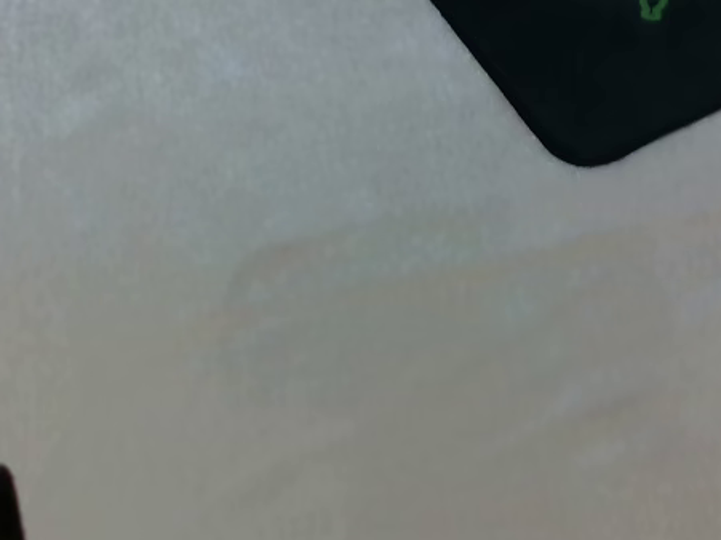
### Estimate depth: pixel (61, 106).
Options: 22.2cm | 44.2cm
44.2cm

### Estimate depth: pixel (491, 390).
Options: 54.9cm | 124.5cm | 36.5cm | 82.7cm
36.5cm

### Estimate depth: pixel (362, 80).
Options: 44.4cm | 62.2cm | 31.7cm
44.4cm

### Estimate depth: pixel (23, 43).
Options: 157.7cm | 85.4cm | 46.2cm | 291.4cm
46.2cm

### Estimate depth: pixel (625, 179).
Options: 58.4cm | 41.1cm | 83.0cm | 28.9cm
41.1cm

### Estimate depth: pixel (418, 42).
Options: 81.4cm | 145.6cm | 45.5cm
45.5cm

